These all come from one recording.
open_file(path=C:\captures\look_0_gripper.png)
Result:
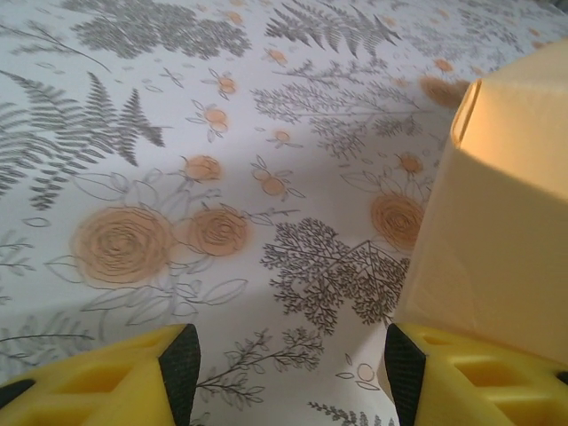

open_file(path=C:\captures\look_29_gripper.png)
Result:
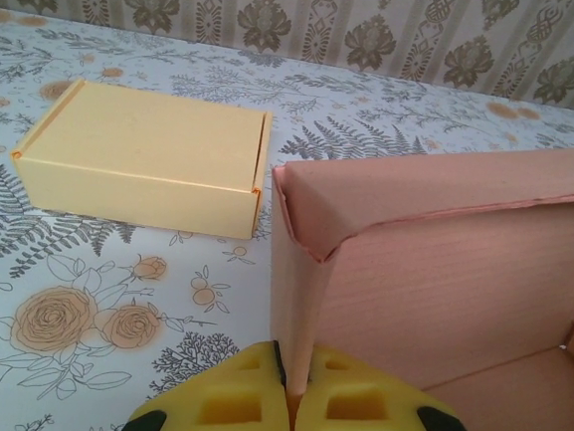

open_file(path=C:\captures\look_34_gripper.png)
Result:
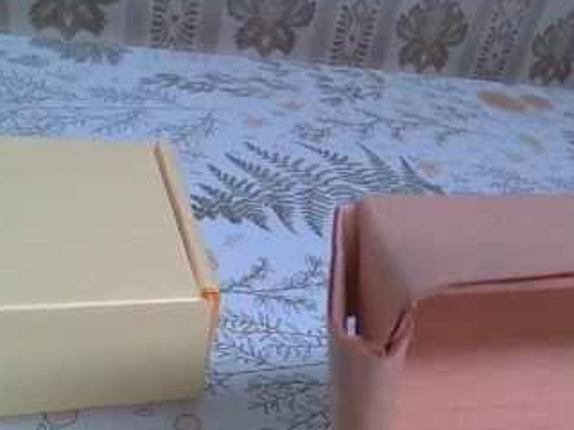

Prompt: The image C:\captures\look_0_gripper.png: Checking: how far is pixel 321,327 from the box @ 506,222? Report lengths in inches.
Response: 3.8 inches

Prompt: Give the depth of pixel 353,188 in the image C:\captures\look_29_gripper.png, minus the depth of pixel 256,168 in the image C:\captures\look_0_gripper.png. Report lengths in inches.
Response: -4.7 inches

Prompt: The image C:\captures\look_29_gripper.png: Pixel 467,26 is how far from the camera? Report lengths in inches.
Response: 19.8 inches

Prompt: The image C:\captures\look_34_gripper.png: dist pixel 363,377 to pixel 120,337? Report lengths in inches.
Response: 6.2 inches

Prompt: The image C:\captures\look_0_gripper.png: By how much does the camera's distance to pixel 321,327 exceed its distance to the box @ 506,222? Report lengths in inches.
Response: 3.1 inches

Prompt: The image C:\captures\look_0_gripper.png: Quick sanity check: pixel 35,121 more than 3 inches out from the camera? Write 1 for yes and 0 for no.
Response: 1

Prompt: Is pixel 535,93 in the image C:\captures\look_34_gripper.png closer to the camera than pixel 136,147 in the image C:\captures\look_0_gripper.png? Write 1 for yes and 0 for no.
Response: 0

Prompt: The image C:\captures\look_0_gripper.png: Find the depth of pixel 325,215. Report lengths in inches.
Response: 7.5 inches

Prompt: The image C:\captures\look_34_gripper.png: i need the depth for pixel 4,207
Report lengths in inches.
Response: 9.2 inches

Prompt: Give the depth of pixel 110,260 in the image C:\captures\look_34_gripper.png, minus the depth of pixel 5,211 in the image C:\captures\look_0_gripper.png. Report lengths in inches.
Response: 3.0 inches

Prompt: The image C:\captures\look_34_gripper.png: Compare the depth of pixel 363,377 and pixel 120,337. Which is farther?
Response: Pixel 120,337

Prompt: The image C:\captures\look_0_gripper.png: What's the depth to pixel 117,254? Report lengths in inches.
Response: 5.7 inches

